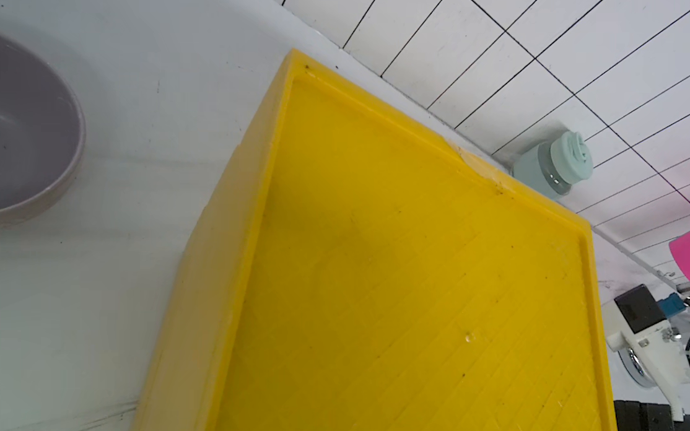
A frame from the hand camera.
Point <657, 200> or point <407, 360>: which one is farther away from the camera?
point <657, 200>
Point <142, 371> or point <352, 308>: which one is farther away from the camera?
point <142, 371>
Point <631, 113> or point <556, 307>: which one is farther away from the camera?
point <631, 113>
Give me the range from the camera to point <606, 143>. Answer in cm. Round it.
~56 centimetres
